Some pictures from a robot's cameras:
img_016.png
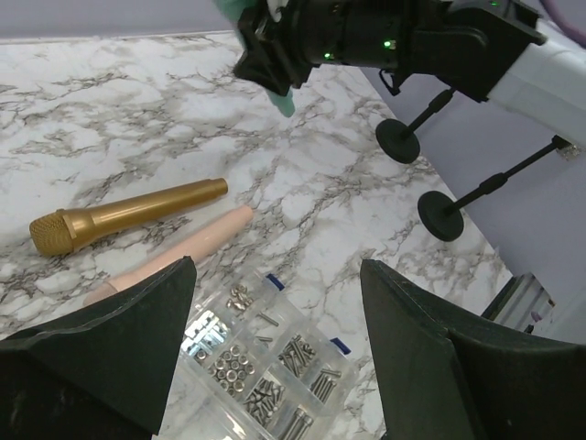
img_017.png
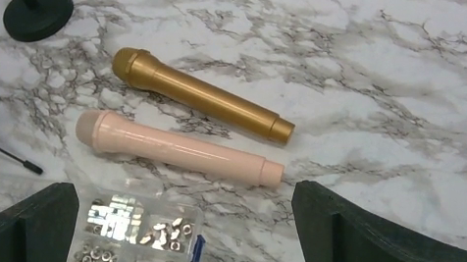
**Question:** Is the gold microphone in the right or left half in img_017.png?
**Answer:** left

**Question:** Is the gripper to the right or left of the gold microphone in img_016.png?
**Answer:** right

